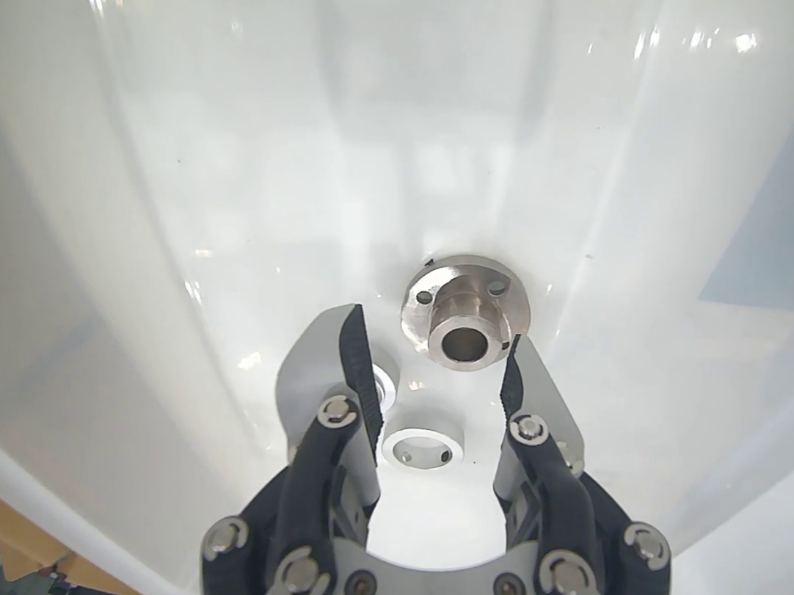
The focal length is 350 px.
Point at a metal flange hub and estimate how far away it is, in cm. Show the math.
Location: (462, 315)
Endpoints: (427, 355), (503, 266)
Size in the image = √((503 - 427)² + (355 - 266)²) = 117 px
Actual size ≈ 4.7 cm
Depth = focal length × actual size / size in the image = 350 × 4.7 / 117 = 14.1 cm
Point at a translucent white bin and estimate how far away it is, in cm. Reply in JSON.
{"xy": [199, 135], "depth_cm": 11.8}
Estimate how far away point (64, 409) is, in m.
0.155
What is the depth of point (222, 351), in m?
0.186
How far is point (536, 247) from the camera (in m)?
0.139
